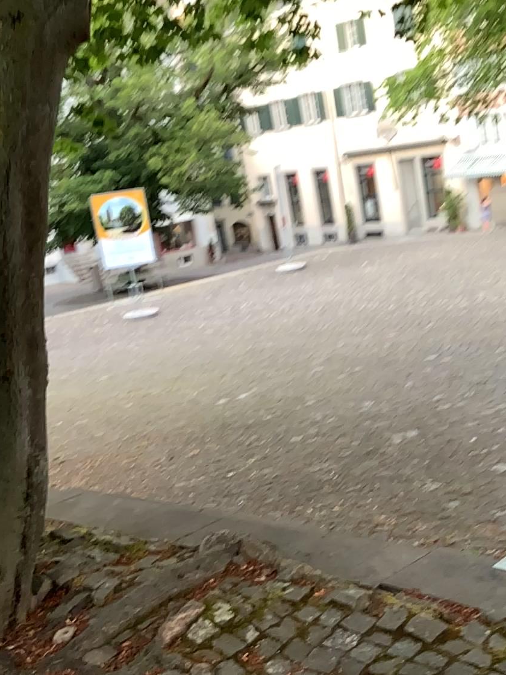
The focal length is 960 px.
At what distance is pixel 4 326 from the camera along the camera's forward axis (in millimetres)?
3311

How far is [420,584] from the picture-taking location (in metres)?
3.23

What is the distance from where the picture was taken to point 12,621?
10.9ft

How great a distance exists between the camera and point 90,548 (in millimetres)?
3872

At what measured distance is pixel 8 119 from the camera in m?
3.28

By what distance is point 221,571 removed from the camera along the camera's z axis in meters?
3.40

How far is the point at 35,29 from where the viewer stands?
320cm

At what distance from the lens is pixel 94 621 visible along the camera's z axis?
3224 millimetres
